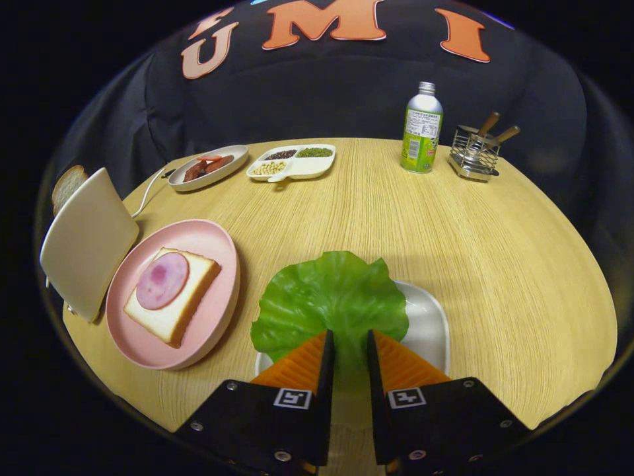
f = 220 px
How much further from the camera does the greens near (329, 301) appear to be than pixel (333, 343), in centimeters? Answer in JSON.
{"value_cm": 2.6}
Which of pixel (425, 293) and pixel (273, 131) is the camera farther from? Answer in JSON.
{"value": "pixel (273, 131)"}
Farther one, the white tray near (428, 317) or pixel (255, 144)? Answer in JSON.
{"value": "pixel (255, 144)"}
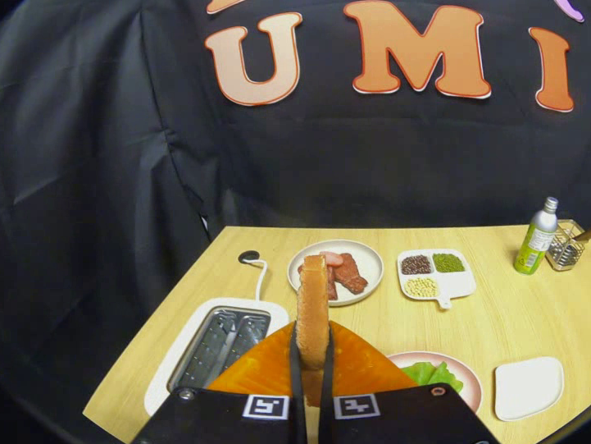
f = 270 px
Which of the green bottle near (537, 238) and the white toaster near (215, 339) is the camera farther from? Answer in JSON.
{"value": "green bottle"}
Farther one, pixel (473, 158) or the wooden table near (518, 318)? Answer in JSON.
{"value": "pixel (473, 158)"}
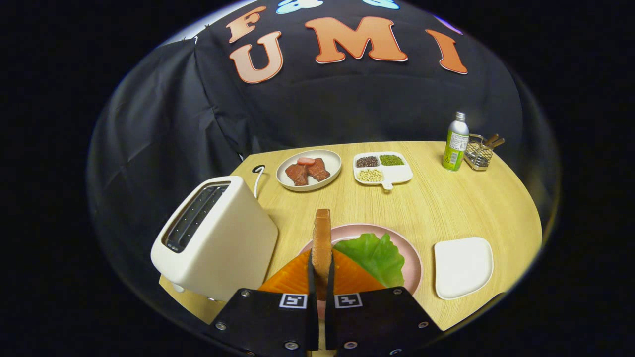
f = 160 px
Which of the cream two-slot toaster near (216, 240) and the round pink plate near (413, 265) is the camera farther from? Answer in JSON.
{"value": "round pink plate"}
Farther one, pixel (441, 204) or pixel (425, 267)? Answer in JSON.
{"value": "pixel (441, 204)"}
